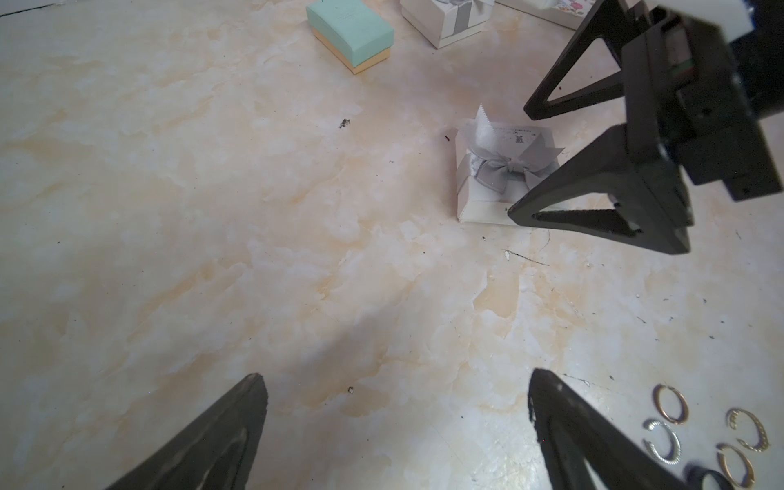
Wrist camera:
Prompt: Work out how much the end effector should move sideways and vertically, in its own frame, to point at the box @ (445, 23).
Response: Right 0.053 meters, then up 0.143 meters.

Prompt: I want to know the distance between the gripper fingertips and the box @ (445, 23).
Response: About 0.328 meters.

